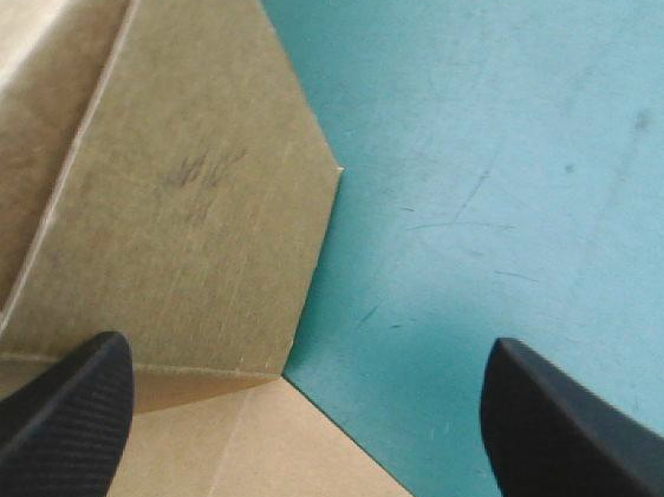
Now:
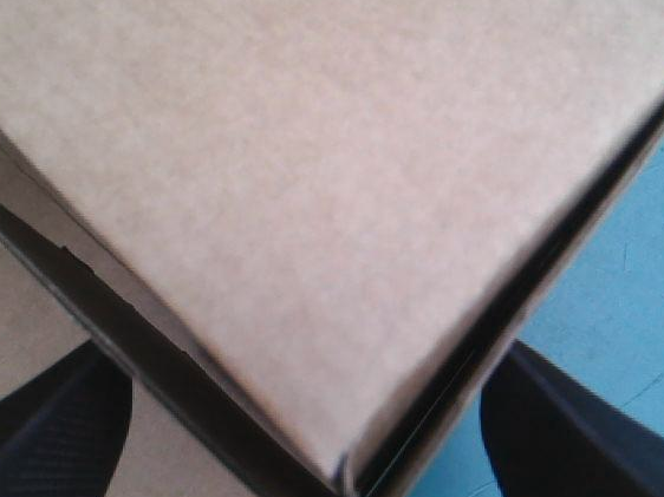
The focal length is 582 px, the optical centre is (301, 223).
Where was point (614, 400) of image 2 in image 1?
[447, 210]
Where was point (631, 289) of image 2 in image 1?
[438, 110]
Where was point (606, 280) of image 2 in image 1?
[416, 110]
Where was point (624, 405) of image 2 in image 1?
[456, 211]
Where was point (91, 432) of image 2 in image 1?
on the gripper
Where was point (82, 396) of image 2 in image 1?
on the gripper
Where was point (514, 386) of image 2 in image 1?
on the gripper
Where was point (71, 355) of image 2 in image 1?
on the gripper
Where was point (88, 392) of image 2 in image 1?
on the gripper
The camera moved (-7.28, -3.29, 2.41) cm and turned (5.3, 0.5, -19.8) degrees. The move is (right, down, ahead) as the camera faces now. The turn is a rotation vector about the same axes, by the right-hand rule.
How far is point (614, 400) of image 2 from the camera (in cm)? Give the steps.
Same point in image 1: (447, 210)
Lens distortion: small
Corrected for the turn = (447, 210) rotated by (-5.3, -0.5, 19.8) degrees = (429, 312)
Parallax in x = 429 - 614 = -185 px
Pixels from centre = 429 - 301 = 128 px
Depth = (focal length · move right - pixels from centre · move ahead) / parallax = (582 · (-7.28) - 128 · 2.41) / (-185) = (-4236.96 - 308.48) / (-185) = -4545.44 / (-185) = 24.6 cm
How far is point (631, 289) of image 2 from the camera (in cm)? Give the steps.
Same point in image 1: (438, 110)
Lens distortion: small
Corrected for the turn = (438, 110) rotated by (-5.3, -0.5, 19.8) degrees = (452, 215)
Parallax in x = 452 - 631 = -179 px
Pixels from centre = 452 - 301 = 151 px
Depth = (focal length · move right - pixels from centre · move ahead) / parallax = (582 · (-7.28) - 151 · 2.41) / (-179) = (-4236.96 - 363.91) / (-179) = -4600.87 / (-179) = 25.7 cm
